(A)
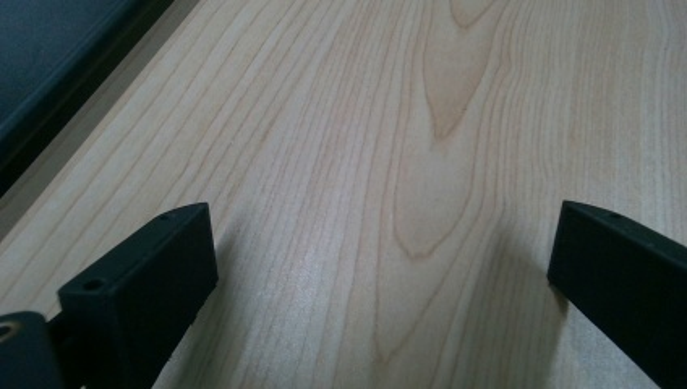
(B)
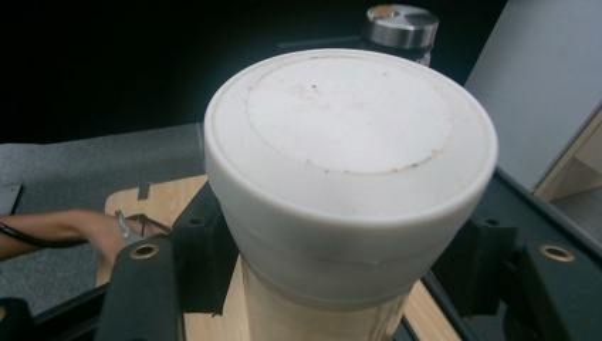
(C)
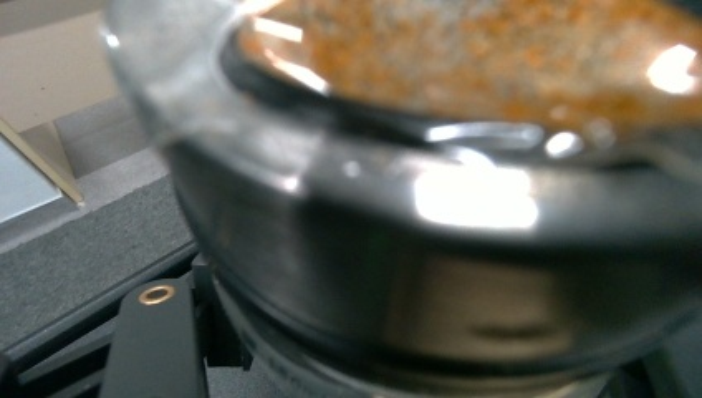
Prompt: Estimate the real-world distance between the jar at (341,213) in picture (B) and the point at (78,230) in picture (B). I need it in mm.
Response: 521

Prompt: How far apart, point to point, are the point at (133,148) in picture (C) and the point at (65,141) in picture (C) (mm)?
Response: 410

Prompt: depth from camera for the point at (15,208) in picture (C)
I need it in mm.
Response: 1720

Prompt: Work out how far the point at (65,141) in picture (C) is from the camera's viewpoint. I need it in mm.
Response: 2067

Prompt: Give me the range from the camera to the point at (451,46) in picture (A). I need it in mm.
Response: 131

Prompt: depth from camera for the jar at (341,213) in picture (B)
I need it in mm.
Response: 46

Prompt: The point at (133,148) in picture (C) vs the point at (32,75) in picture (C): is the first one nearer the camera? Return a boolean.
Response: False

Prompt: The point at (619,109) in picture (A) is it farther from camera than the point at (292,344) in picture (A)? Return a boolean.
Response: True

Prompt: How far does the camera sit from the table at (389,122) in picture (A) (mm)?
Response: 115

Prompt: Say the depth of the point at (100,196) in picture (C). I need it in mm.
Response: 1838

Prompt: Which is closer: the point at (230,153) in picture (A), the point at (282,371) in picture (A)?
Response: point at (282,371) in picture (A)

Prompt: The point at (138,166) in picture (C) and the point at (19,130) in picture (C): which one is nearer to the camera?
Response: point at (19,130) in picture (C)

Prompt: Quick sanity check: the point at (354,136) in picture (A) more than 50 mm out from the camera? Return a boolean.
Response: True

